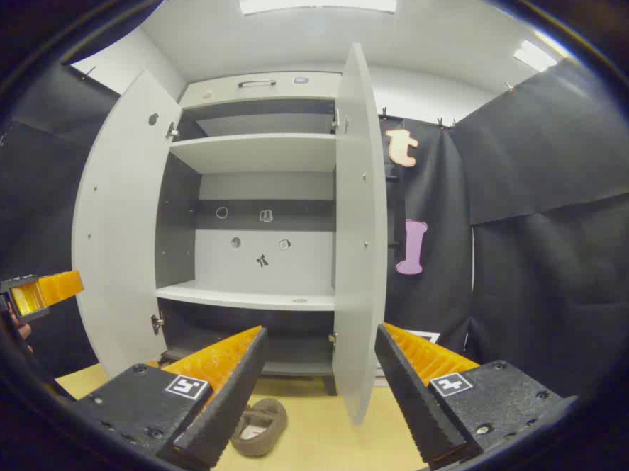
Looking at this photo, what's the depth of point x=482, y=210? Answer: 91.1 centimetres
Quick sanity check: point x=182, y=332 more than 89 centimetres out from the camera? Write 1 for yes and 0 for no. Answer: 0
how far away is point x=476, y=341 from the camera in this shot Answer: 83.4 centimetres
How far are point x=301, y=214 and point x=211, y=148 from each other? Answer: 39.1 centimetres
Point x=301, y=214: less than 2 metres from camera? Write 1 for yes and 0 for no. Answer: 1
